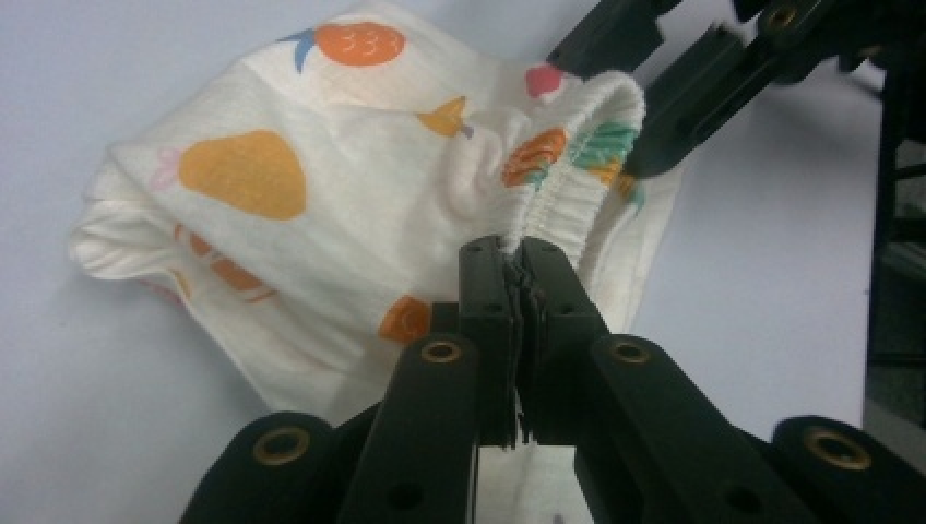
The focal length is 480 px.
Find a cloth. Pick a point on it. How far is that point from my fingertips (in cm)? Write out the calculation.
Where the fingertips would meet: at (503, 293), depth ~ 11.4 cm
Cloth: at (271, 197), depth ~ 9.8 cm
Ahead = object depth - fingertip depth = 9.8 - 11.4 = -1.6 cm
Right of the fingertips ~ -4.9 cm
Down from the fingertips ~ -2.1 cm
Straight-line distance = sqrt(ahead**2 + right**2 + down**2) = sqrt((-1.6)**2 + (-4.9)**2 + (-2.1)**2) = 5.6 cm
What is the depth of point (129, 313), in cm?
12.6
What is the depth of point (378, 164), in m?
0.126
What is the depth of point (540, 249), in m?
0.098
